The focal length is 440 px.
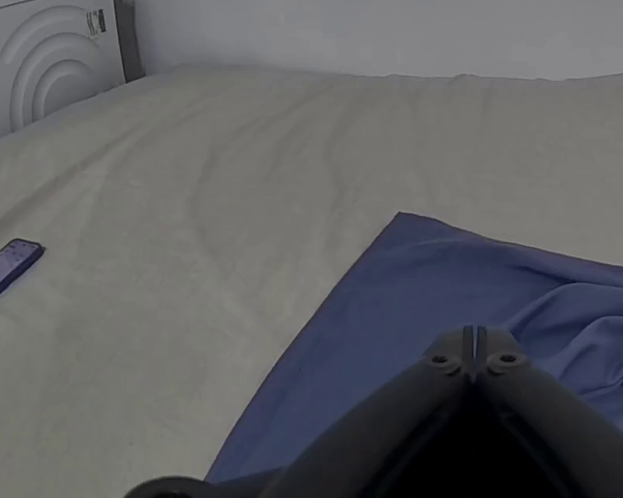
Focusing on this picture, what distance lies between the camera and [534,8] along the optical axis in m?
0.86

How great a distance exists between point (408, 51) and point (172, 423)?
41.80 inches

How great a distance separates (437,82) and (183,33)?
91.7cm

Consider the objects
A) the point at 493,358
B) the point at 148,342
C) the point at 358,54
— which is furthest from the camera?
the point at 358,54

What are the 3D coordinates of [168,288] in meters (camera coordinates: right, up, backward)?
(-0.139, -0.042, -0.429)

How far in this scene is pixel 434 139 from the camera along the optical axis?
0.63 meters

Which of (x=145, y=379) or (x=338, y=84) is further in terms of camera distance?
(x=338, y=84)

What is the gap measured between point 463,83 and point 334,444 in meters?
0.97

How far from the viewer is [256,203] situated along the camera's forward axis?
1.763 feet

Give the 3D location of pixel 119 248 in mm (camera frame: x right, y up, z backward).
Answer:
(-222, -9, -496)

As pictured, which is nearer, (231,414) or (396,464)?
(396,464)

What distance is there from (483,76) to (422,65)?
209mm

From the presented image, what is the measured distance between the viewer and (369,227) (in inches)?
18.10

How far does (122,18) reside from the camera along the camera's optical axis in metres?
1.40

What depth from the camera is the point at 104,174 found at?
66.1 centimetres

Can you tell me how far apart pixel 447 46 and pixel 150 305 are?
971 mm

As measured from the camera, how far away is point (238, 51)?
1301 millimetres

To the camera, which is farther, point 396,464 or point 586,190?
point 586,190

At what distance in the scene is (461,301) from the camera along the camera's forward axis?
35.1cm

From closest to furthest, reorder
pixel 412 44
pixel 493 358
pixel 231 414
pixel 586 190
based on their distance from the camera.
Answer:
1. pixel 493 358
2. pixel 231 414
3. pixel 586 190
4. pixel 412 44

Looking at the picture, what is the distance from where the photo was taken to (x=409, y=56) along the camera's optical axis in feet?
3.54

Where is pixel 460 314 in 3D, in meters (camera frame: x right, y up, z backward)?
(0.114, -0.055, -0.340)

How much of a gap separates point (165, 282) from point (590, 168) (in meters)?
0.52
